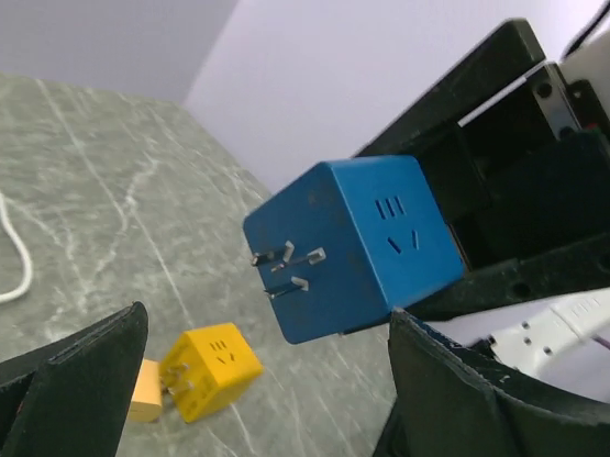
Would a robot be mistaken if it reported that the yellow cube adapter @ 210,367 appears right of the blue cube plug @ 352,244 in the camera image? Yes
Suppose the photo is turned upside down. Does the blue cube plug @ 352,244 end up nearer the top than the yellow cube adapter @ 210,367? No
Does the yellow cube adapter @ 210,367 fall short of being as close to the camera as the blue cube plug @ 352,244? Yes
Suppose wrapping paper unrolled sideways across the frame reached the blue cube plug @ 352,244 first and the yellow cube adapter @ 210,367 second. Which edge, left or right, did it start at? Right
